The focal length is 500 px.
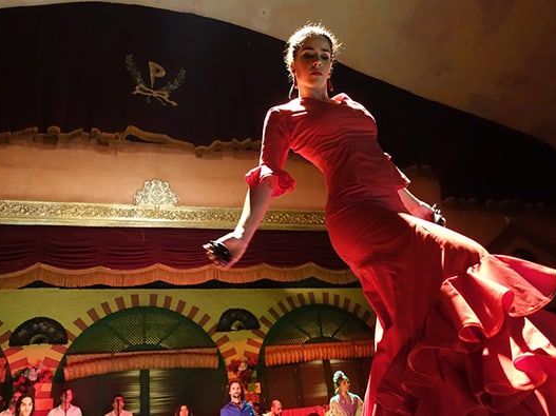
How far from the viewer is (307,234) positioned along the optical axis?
4327 mm

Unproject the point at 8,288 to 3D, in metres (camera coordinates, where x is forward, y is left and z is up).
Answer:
(3.64, 1.96, -0.58)

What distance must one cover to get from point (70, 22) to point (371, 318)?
3992mm

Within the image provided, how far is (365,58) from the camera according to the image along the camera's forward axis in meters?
4.71

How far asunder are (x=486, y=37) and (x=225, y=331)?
350 cm

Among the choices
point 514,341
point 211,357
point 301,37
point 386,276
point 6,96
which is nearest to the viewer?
point 514,341

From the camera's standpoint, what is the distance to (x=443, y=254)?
3.26 feet

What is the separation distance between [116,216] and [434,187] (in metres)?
2.90

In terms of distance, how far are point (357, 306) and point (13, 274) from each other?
3.15 m

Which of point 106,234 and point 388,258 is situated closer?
point 388,258

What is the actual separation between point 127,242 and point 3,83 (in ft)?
5.09

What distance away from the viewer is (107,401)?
424 cm

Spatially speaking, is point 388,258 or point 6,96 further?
point 6,96

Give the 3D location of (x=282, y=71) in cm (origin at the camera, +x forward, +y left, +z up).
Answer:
(461, -4, 127)

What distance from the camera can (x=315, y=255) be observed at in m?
4.24

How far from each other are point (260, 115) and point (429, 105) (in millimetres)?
1754

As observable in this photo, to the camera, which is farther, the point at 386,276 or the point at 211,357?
the point at 211,357

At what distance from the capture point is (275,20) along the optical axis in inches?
183

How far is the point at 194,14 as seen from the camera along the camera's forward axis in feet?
16.1

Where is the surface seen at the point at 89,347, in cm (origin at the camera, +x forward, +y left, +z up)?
(439, 166, -122)

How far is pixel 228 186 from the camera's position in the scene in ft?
14.3

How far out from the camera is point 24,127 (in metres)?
3.70

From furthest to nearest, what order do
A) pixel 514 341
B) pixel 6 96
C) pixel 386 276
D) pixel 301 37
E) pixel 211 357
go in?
pixel 211 357
pixel 6 96
pixel 301 37
pixel 386 276
pixel 514 341
